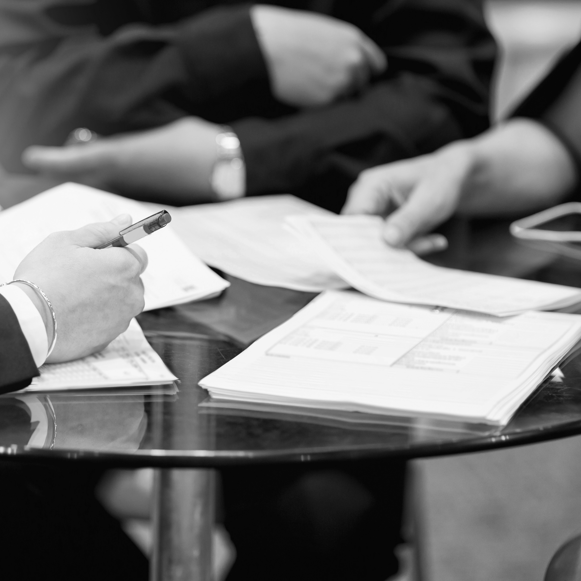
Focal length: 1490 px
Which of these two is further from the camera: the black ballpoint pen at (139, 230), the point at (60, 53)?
point at (60, 53)
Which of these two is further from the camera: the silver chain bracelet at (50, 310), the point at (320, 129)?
point at (320, 129)
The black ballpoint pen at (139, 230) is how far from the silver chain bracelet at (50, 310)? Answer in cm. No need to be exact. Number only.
10
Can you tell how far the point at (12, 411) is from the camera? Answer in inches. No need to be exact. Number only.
40
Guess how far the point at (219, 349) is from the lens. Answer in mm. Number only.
1128
